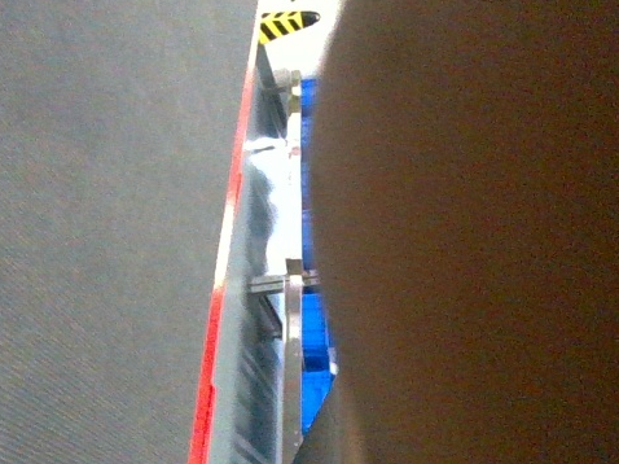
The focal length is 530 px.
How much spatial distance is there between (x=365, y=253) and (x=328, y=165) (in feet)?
0.040

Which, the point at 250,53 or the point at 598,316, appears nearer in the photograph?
the point at 598,316

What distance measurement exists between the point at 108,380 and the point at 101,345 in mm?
19

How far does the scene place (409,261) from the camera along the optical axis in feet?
0.183

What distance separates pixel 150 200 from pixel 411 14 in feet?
1.130

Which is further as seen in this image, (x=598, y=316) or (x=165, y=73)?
(x=165, y=73)

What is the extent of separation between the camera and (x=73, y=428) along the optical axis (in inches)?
9.84

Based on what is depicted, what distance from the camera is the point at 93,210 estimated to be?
0.997ft

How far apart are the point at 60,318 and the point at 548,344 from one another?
0.838 ft

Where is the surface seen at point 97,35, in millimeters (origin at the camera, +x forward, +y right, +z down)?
(350, -135, -126)

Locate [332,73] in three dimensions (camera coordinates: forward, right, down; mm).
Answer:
(64, 3, -19)

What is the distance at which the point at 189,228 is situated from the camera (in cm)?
43.6

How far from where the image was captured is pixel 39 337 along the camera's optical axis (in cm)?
24.1

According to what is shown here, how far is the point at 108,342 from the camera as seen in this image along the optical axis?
0.292 meters

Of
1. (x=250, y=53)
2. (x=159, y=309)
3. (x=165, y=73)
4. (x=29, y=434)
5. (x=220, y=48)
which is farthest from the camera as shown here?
(x=250, y=53)

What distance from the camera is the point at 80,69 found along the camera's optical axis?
12.63 inches

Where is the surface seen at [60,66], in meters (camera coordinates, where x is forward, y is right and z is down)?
(0.302, -0.137, -0.091)

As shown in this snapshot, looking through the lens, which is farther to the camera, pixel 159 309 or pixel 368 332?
pixel 159 309

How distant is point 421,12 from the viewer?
0.055 meters

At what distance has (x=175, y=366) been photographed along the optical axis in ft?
1.187

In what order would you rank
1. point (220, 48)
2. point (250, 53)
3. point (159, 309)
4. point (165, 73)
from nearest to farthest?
point (159, 309) → point (165, 73) → point (220, 48) → point (250, 53)

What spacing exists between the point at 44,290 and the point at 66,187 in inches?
2.39
